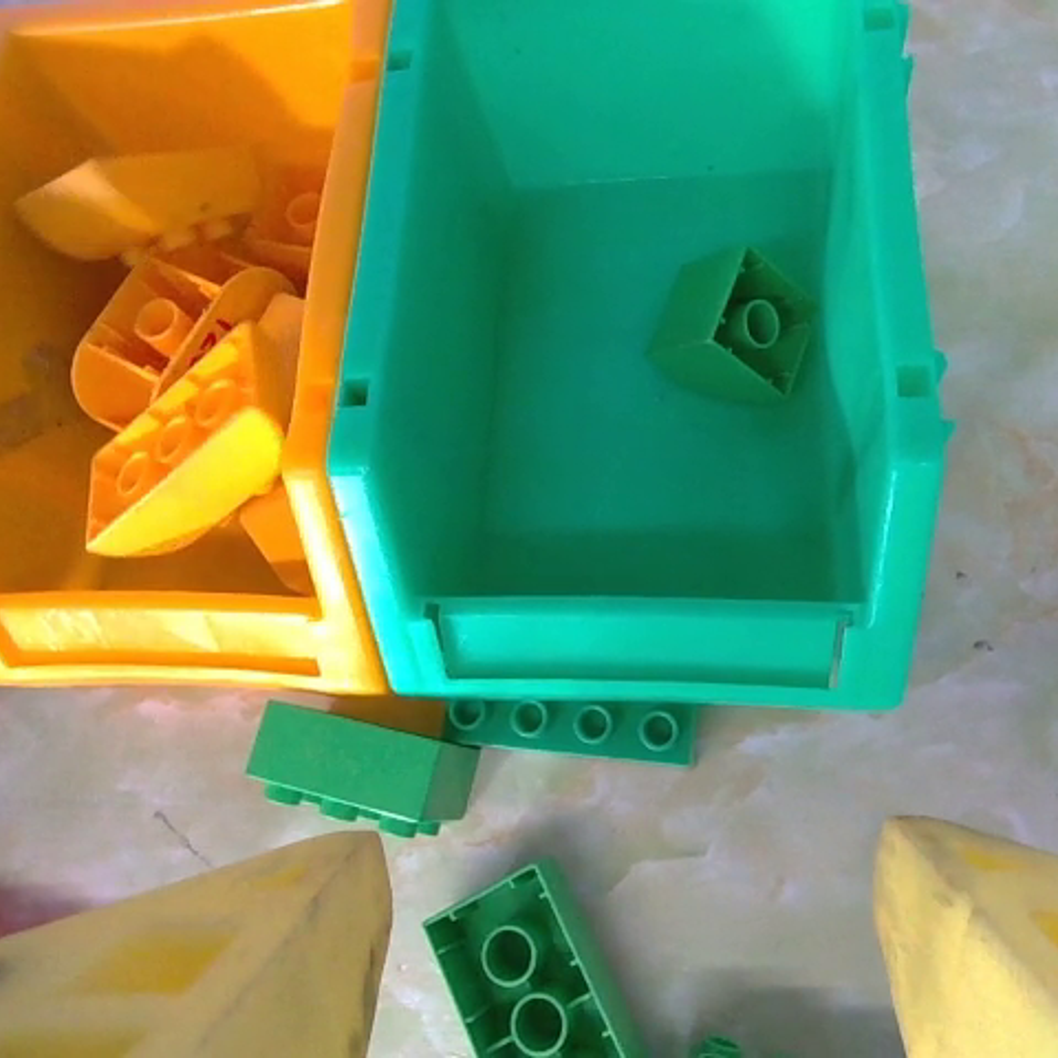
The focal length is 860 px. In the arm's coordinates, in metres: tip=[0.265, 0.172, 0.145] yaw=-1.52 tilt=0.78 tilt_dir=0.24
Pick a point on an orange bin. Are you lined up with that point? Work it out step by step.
Orange bin: pixel (76, 82)
Spot straight below the gripper: (724, 839)
Error right in the picture ~ -0.165 m
Error up in the picture ~ 0.205 m
Picture right, in the arm's axes = (cos(yaw), sin(yaw)) = (cos(-1.52), sin(-1.52)) = (0.051, -0.999)
Picture up, in the arm's axes = (-sin(yaw), cos(yaw)) = (0.999, 0.051)
Move = error right * picture right + error up * picture up = -0.165 * (0.051, -0.999) + 0.205 * (0.999, 0.051) = (0.196, 0.175) m
Target = tip + move = (0.265, 0.172) + (0.196, 0.175) = (0.461, 0.347) m
Distance to move = sqrt(0.196**2 + 0.175**2) = 0.263 m
Lined up (within 0.02 m)? 0.263 >= 0.02, so no
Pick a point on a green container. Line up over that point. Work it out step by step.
Green container: pixel (587, 516)
Spot straight below the gripper: (724, 839)
Error right in the picture ~ -0.034 m
Error up in the picture ~ 0.088 m
Picture right, in the arm's axes = (cos(yaw), sin(yaw)) = (cos(-1.52), sin(-1.52)) = (0.051, -0.999)
Picture up, in the arm's axes = (-sin(yaw), cos(yaw)) = (0.999, 0.051)
Move = error right * picture right + error up * picture up = -0.034 * (0.051, -0.999) + 0.088 * (0.999, 0.051) = (0.086, 0.038) m
Target = tip + move = (0.265, 0.172) + (0.086, 0.038) = (0.351, 0.210) m
Distance to move = sqrt(0.086**2 + 0.038**2) = 0.094 m
Lined up before the move (within 0.02 m)? 0.094 >= 0.02, so no
